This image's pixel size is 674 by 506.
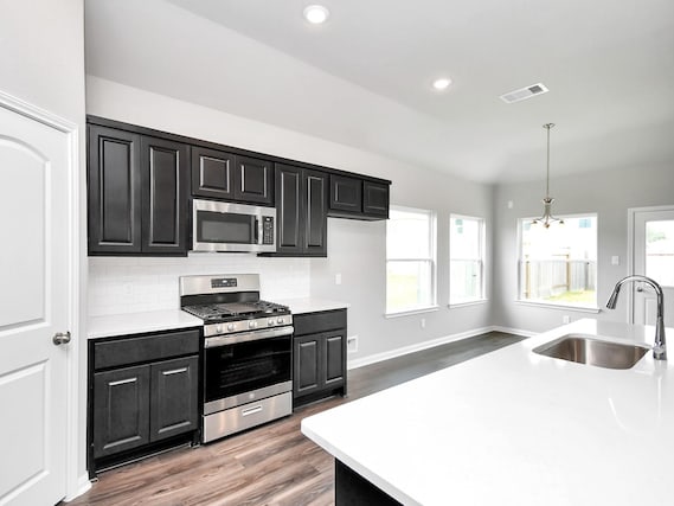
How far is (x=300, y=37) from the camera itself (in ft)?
9.06

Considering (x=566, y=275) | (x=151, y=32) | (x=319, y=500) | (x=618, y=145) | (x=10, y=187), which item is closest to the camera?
(x=10, y=187)

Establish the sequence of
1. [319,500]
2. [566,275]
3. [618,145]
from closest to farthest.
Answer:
[319,500] → [618,145] → [566,275]

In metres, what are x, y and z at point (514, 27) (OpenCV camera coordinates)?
(1.28, -1.63, 2.71)

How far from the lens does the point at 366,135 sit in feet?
14.4

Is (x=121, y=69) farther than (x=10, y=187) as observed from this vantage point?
Yes

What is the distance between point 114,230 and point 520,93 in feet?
12.9

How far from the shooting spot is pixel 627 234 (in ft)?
18.1

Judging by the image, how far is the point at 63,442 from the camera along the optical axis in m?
1.99

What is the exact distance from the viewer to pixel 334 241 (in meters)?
4.34

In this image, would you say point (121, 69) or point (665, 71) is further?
point (665, 71)

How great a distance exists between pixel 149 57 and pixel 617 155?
6049 mm

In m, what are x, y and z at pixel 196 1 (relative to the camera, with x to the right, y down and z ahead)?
(-0.93, -1.65, 2.38)

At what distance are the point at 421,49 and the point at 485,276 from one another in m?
4.77

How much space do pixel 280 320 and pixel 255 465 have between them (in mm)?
1061

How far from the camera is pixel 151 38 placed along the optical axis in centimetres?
257

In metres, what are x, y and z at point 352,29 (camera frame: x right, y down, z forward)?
(0.11, -1.64, 2.69)

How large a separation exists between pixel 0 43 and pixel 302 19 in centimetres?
174

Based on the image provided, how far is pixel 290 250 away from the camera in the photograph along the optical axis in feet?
11.4

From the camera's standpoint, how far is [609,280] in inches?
223

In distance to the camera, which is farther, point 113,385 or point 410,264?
point 410,264

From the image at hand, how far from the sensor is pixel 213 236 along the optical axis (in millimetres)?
2937

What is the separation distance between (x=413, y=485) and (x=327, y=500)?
1646 mm
